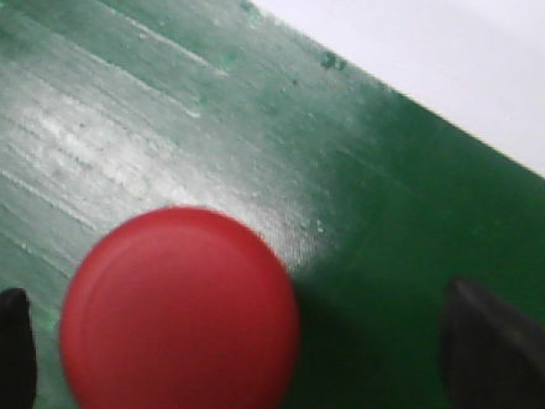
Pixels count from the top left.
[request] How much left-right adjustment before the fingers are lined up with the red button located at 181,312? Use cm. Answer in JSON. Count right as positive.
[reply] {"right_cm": -1.2}
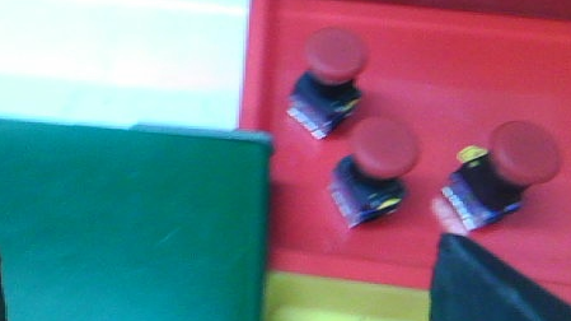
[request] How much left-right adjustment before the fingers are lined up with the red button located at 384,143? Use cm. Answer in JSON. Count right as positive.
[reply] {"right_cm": 8.8}
